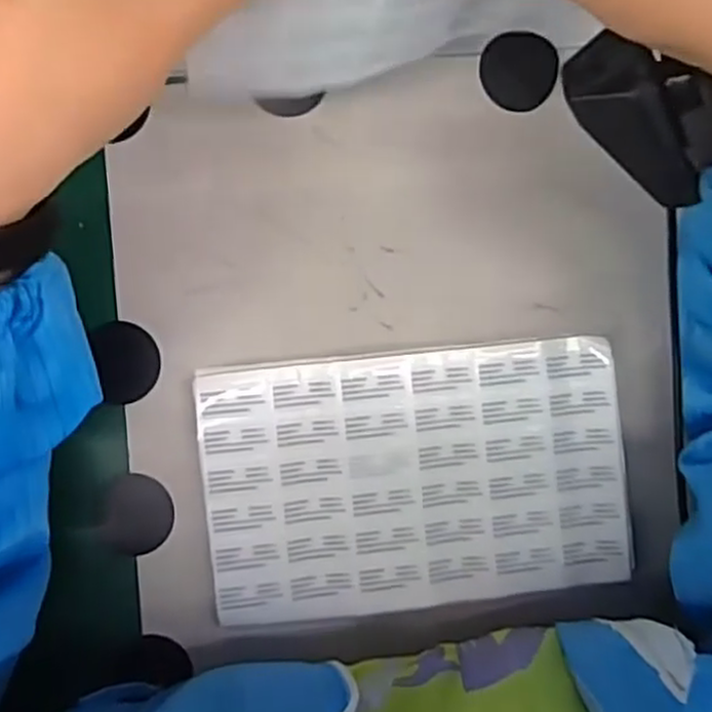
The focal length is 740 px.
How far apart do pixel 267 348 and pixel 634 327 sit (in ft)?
0.583

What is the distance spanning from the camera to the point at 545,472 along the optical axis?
1.164ft

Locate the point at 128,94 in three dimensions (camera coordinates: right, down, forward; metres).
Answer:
(-0.061, -0.071, 0.201)

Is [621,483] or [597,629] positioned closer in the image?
[597,629]

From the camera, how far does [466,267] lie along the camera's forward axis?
362 mm

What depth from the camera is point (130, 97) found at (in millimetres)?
202

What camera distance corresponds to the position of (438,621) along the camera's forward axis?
37.0 cm

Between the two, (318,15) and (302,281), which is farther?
(302,281)

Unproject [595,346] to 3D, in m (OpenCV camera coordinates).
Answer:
(0.113, -0.005, 0.352)

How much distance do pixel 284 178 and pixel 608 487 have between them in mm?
213

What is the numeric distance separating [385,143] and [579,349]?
0.134 meters

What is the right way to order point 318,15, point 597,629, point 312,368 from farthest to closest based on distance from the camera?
point 312,368
point 597,629
point 318,15

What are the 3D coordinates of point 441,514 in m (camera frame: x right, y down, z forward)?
(0.041, 0.075, 0.352)

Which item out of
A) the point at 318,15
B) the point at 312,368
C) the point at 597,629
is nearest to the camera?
the point at 318,15

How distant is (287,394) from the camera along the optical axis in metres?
0.341

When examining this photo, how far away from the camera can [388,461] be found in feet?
1.137

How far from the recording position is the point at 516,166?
1.171ft

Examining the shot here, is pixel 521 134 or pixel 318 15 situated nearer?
pixel 318 15

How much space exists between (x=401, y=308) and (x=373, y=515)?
0.324ft

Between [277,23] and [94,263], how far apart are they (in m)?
0.153

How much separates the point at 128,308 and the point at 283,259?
7.6 centimetres

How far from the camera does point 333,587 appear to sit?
13.78 inches

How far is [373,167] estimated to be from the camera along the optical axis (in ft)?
1.156
